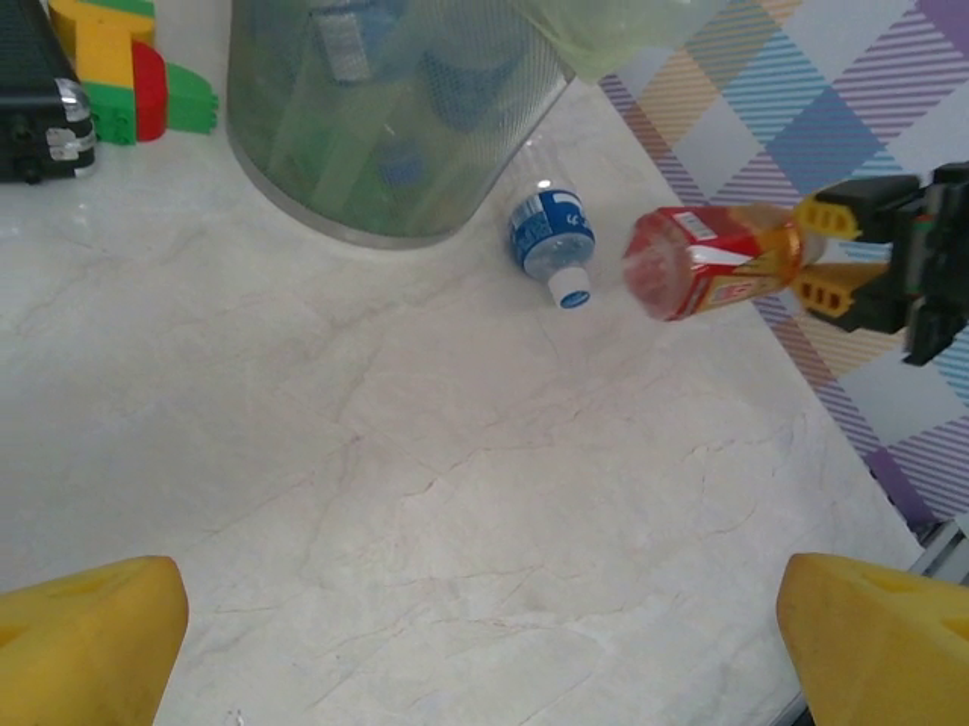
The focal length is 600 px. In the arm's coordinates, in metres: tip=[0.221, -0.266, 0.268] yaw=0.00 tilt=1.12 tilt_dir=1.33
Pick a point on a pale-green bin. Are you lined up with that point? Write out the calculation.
Pale-green bin: at (379, 152)
Spot straight below the gripper: (243, 714)
Error right in the picture ≈ 0.005 m
Error up in the picture ≈ 0.296 m
Picture right, in the arm's axes = (cos(yaw), sin(yaw)) = (cos(0.00), sin(0.00)) = (1.000, 0.000)
Picture up, in the arm's axes = (-sin(yaw), cos(yaw)) = (0.000, 1.000)
Move = error right × picture right + error up × picture up = 0.005 × (1.000, 0.000) + 0.296 × (0.000, 1.000) = (0.005, 0.296) m
New position = tip + move = (0.221, -0.266) + (0.005, 0.296) = (0.226, 0.030) m
Distance to move = √(0.005² + 0.296²) = 0.296 m
Lined up (within 0.02 m)? 0.296 ≥ 0.02, so no
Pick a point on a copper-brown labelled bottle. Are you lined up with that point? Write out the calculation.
Copper-brown labelled bottle: at (704, 260)
Spot straight below the gripper: (243, 714)
Error right in the picture ≈ 0.172 m
Error up in the picture ≈ 0.205 m
Picture right, in the arm's axes = (cos(yaw), sin(yaw)) = (cos(0.00), sin(0.00)) = (1.000, 0.000)
Picture up, in the arm's axes = (-sin(yaw), cos(yaw)) = (0.000, 1.000)
Move = error right × picture right + error up × picture up = 0.172 × (1.000, 0.000) + 0.205 × (0.000, 1.000) = (0.172, 0.205) m
New position = tip + move = (0.221, -0.266) + (0.172, 0.205) = (0.393, -0.061) m
Distance to move = √(0.172² + 0.205²) = 0.268 m
Lined up (within 0.02 m)? 0.268 ≥ 0.02, so no
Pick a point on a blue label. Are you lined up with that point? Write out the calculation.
Blue label: at (545, 217)
Spot straight below the gripper: (243, 714)
Error right in the picture ≈ 0.150 m
Error up in the picture ≈ 0.341 m
Picture right, in the arm's axes = (cos(yaw), sin(yaw)) = (cos(0.00), sin(0.00)) = (1.000, 0.000)
Picture up, in the arm's axes = (-sin(yaw), cos(yaw)) = (0.000, 1.000)
Move = error right × picture right + error up × picture up = 0.150 × (1.000, 0.000) + 0.341 × (0.000, 1.000) = (0.150, 0.341) m
New position = tip + move = (0.221, -0.266) + (0.150, 0.341) = (0.371, 0.075) m
Distance to move = √(0.150² + 0.341²) = 0.373 m
Lined up (within 0.02 m)? 0.373 ≥ 0.02, so no
